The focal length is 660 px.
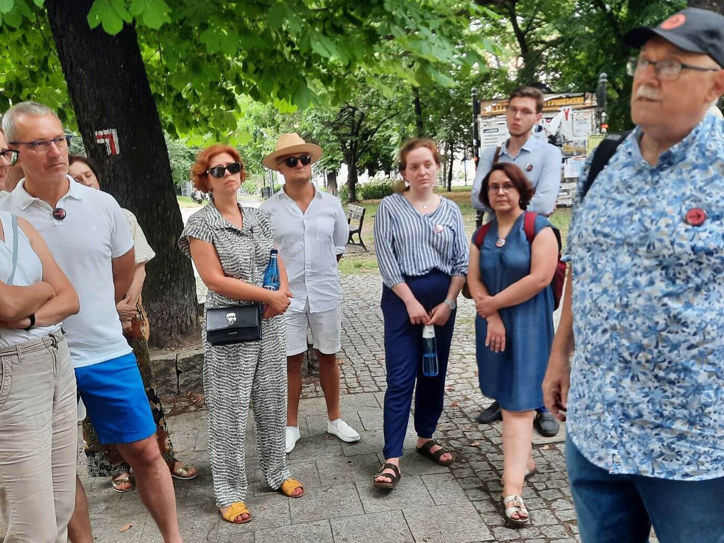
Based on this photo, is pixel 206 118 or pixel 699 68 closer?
pixel 699 68

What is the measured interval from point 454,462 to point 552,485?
655 mm

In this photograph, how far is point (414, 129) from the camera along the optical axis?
91.1 feet

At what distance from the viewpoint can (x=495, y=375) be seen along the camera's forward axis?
3758mm

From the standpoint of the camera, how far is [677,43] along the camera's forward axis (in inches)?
64.1

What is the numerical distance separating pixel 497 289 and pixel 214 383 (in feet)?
5.55

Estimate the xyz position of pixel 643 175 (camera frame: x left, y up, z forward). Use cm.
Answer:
(-76, 26, 177)

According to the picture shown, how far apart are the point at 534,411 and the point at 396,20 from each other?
2.86 m

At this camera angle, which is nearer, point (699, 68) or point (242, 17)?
point (699, 68)

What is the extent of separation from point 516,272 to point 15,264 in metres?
2.44

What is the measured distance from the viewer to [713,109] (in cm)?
189

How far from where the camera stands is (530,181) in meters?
3.87

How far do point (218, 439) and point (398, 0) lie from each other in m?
3.26

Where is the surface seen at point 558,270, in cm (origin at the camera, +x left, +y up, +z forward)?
(-129, 0, 434)

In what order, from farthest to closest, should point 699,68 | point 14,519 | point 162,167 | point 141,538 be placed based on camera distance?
point 162,167 > point 141,538 > point 14,519 > point 699,68

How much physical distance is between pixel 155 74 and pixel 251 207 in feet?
15.1

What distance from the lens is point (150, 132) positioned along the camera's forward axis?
18.6 feet

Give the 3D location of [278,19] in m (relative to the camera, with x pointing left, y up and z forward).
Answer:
(0.53, 1.62, 4.26)

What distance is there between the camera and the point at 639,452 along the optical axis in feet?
5.73

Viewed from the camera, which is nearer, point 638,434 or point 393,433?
point 638,434

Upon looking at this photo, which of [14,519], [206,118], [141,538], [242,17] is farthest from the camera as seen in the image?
[206,118]

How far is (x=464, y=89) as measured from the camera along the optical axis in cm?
2917

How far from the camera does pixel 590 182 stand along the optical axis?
203 centimetres
